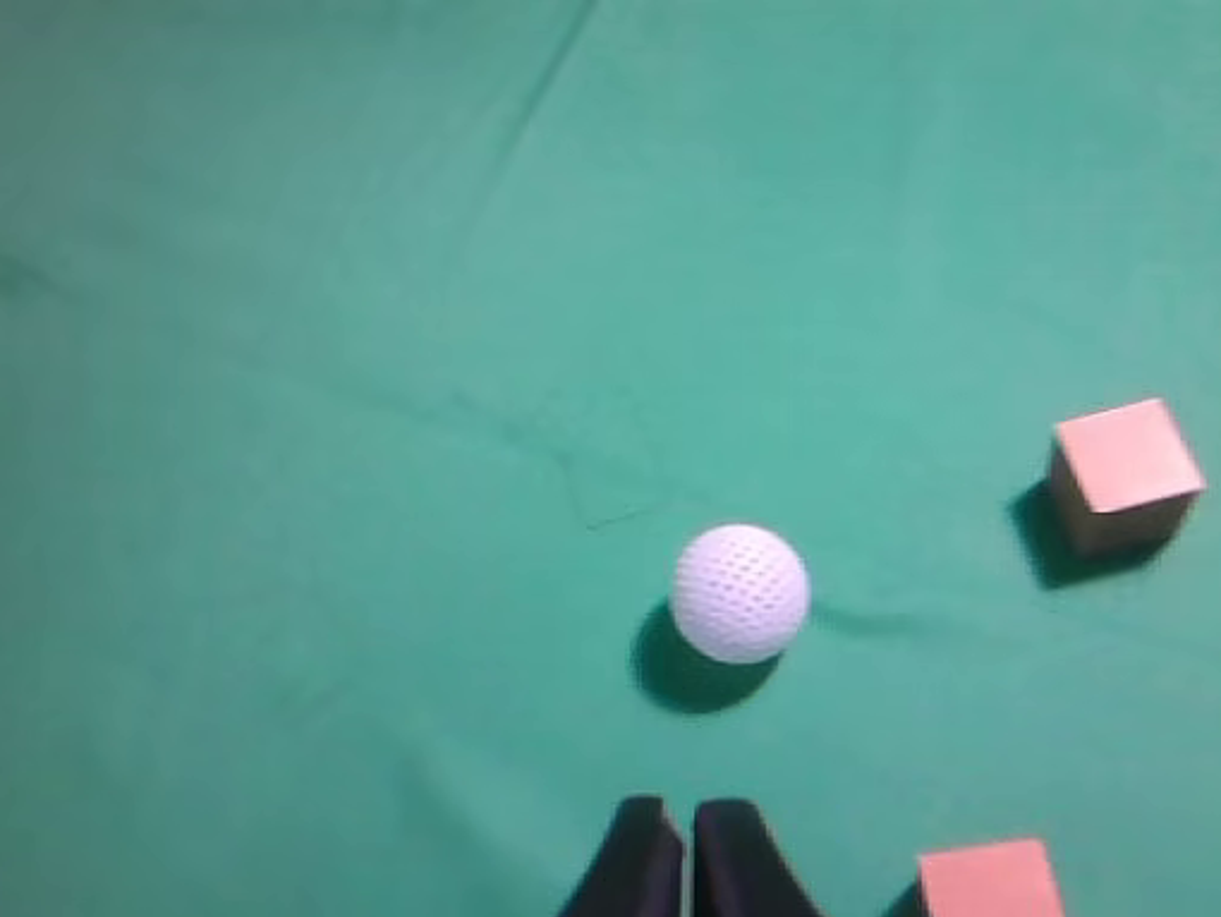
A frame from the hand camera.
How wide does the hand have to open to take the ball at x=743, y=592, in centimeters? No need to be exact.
4
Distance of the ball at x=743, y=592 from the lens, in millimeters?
326
